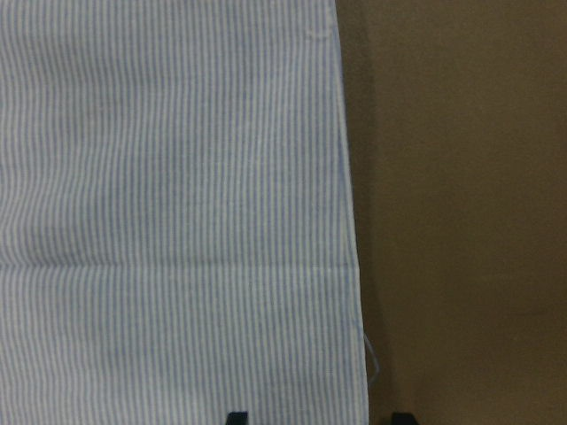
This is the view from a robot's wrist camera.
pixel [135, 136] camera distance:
0.152 m.
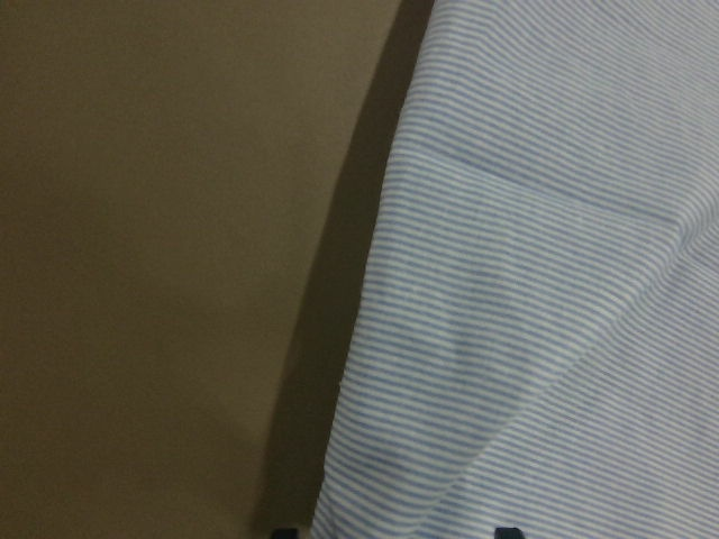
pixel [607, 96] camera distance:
0.181 m.
